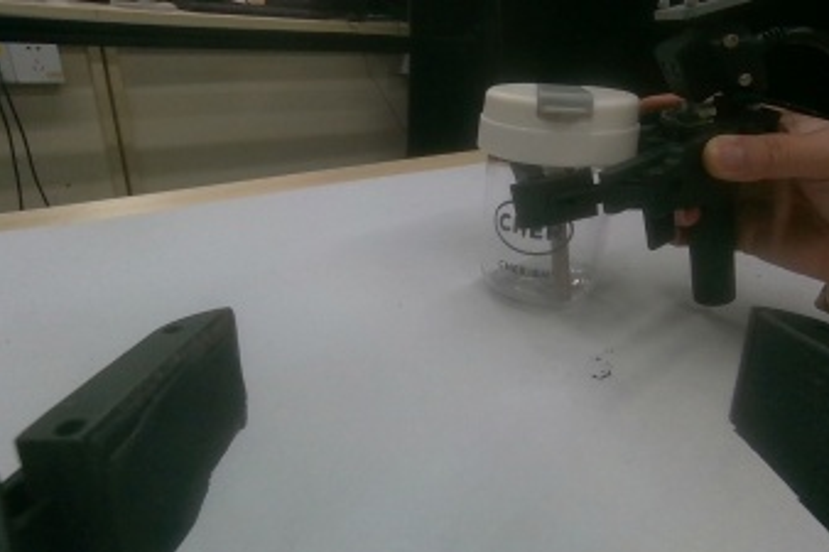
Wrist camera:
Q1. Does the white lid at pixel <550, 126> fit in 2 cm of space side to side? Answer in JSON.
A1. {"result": false}

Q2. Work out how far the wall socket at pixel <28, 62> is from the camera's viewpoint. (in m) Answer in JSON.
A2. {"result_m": 1.139}

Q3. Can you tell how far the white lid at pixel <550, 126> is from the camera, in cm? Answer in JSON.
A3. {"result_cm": 25.2}

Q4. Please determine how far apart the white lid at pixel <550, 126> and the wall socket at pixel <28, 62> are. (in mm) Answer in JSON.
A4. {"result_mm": 1353}

